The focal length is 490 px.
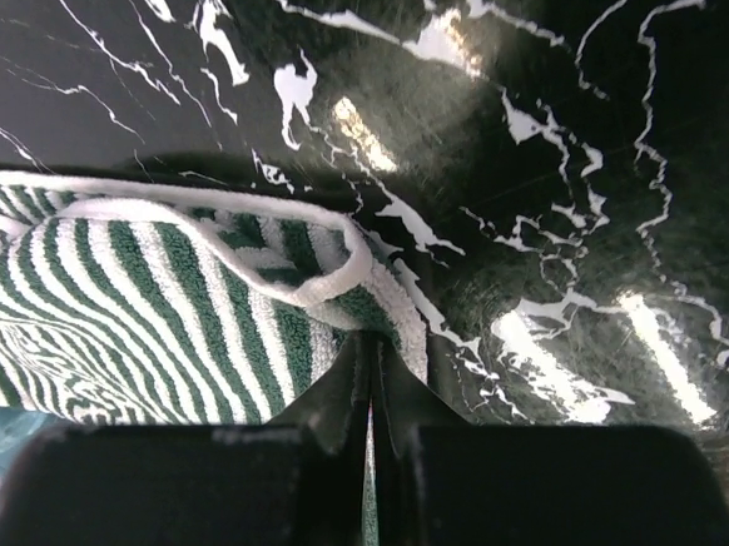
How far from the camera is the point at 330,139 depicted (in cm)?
10.9

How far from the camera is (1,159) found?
0.607 feet

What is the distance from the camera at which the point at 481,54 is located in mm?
81

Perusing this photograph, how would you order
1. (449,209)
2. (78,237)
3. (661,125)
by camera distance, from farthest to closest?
(78,237) > (449,209) > (661,125)

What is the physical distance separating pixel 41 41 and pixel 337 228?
0.299ft

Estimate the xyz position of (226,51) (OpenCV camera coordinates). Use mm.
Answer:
(-29, -47, 104)

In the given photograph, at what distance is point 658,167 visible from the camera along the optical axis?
3.19 inches

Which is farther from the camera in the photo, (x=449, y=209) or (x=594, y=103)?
(x=449, y=209)

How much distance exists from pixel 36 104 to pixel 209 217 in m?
0.063

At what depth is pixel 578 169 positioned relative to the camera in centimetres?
8.8

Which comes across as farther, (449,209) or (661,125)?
(449,209)

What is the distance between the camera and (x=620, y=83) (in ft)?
0.246

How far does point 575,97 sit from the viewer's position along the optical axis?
0.079 m

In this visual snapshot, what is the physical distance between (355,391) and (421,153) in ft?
0.164

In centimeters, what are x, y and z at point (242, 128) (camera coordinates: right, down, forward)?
(-2.9, -3.5, 11.8)

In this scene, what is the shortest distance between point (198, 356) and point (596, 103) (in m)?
0.172

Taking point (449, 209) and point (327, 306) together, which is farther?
point (327, 306)

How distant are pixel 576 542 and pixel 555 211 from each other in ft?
0.253

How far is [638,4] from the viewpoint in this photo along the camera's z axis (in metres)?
0.067

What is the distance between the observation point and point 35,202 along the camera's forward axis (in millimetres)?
193

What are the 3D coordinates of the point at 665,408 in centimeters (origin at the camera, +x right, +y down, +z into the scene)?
(7.7, 3.5, 12.2)

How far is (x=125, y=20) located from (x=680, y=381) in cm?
15.3

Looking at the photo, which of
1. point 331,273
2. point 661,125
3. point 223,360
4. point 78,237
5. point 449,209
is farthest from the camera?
point 223,360
